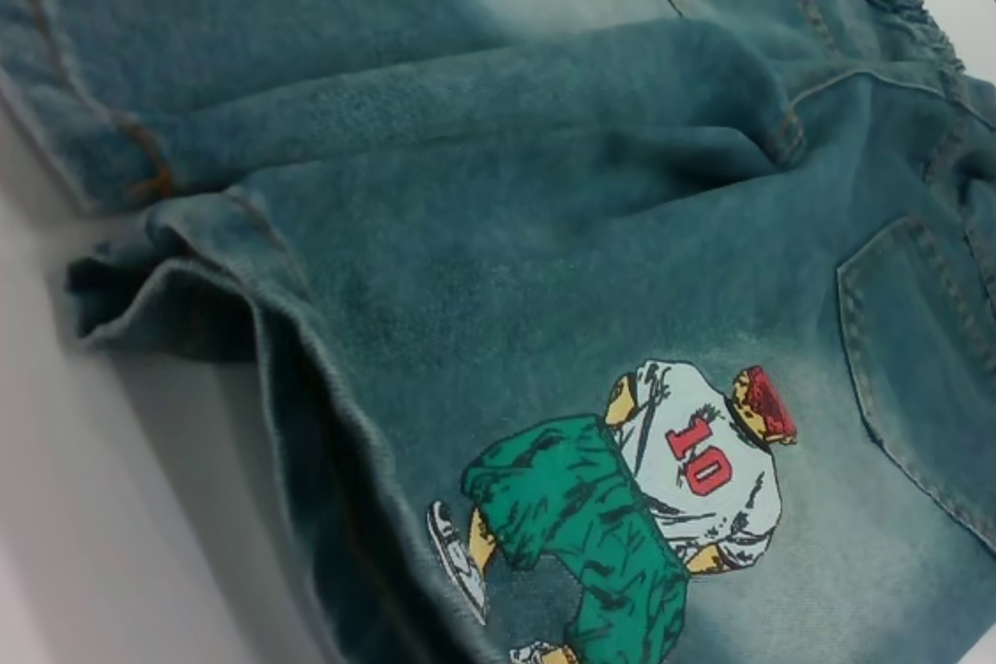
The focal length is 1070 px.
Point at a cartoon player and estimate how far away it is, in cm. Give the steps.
Pixel: (656, 493)
Opposite edges: (577, 418), (682, 614)
Apparent size = sqrt((682 - 577)^2 + (614 - 418)^2) = 222 px
Real size: about 5.1 cm
Distance from the camera = focal length * real size / apparent size = 1070 * 5.1 / 222 = 24.6 cm
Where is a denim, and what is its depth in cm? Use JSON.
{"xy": [668, 179], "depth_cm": 31.6}
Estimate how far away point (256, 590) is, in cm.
18.2
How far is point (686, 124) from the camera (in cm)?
32.1
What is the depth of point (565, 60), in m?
0.268
